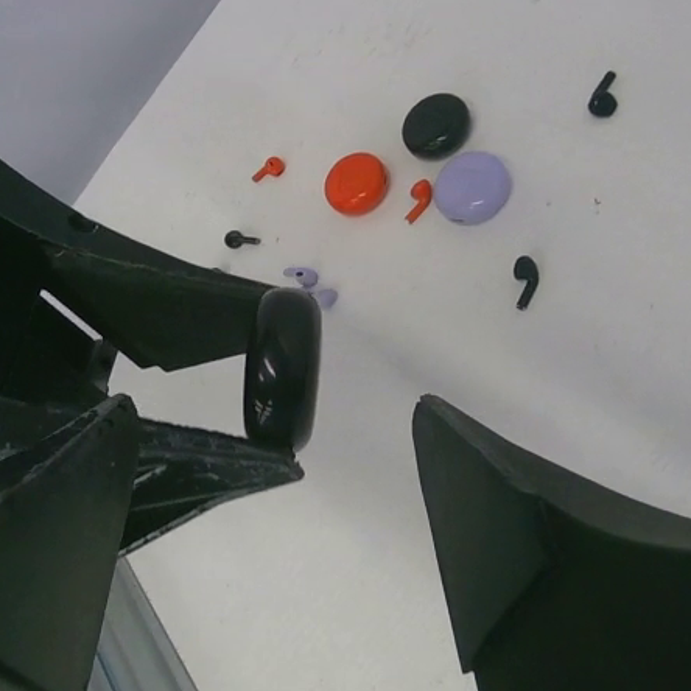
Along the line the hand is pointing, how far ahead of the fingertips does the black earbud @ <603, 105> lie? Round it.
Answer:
27 centimeters
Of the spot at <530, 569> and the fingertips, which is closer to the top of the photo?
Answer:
the fingertips
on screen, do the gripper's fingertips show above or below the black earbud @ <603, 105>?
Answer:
below
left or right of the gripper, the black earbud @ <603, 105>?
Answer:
right
